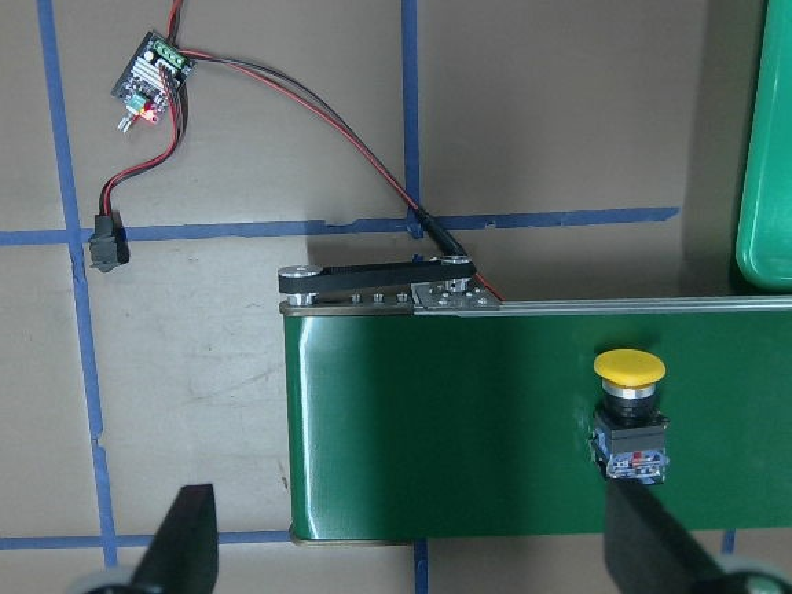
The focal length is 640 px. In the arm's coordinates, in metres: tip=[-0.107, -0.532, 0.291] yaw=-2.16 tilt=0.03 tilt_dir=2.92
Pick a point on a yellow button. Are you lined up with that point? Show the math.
Yellow button: pixel (629, 367)
Where the gripper would land: (374, 308)
Error right in the image ~ 0.150 m
Error up in the image ~ -0.037 m
Image right, in the arm's axes = (cos(yaw), sin(yaw)) = (cos(-2.16), sin(-2.16)) = (-0.556, -0.831)
Image up, in the arm's axes = (-sin(yaw), cos(yaw)) = (0.831, -0.556)
Move = error right * image right + error up * image up = 0.150 * (-0.556, -0.831) + (-0.037) * (0.831, -0.556) = (-0.114, -0.104) m
Target = tip + move = (-0.107, -0.532) + (-0.114, -0.104) = (-0.221, -0.636) m
Distance to move = sqrt((-0.114)**2 + (-0.104)**2) = 0.154 m
Lined up (within 0.02 m)? 0.154 >= 0.02, so no
